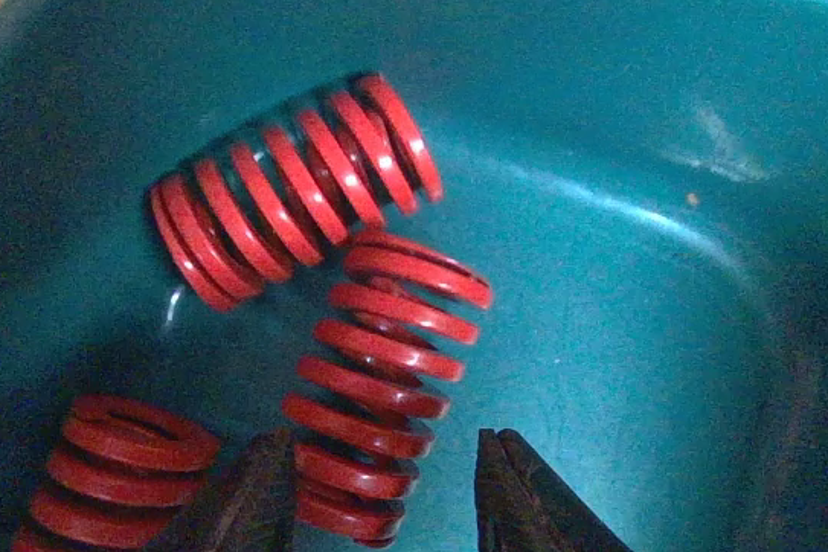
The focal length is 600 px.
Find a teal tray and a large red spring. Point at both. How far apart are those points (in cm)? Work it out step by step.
Teal tray: at (630, 87), depth ≈ 10.2 cm
Large red spring: at (356, 468), depth ≈ 9.9 cm
Offset in the image plane ≈ 8.0 cm
Depth offset = 10.2 - 9.9 = 0.3 cm
Straight-line distance = sqrt(offset in the image plane^2 + depth offset^2) = sqrt(8.0^2 + 0.3^2) = 8.0 cm
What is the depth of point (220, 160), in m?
0.116
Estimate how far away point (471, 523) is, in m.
0.122
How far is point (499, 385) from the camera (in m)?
0.126
